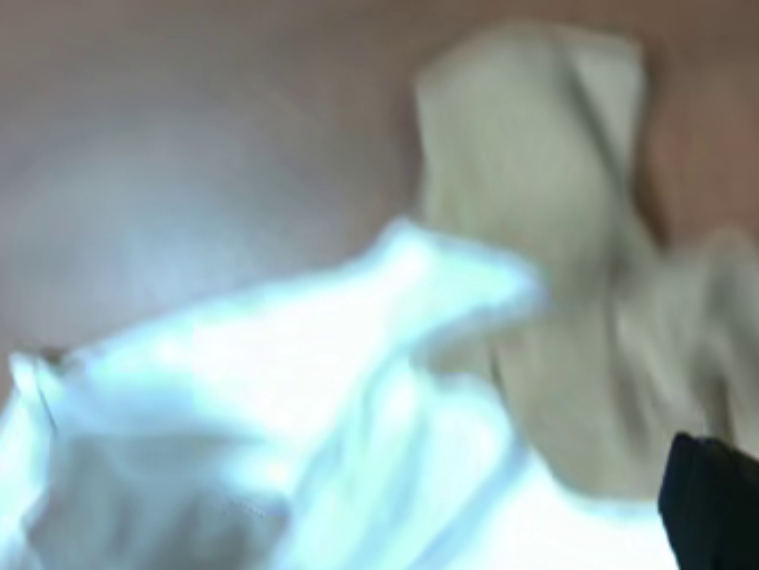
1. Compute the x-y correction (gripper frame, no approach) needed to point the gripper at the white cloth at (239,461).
Left 1.3 in, down 4.8 in.
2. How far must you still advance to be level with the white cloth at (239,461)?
5.0 in.
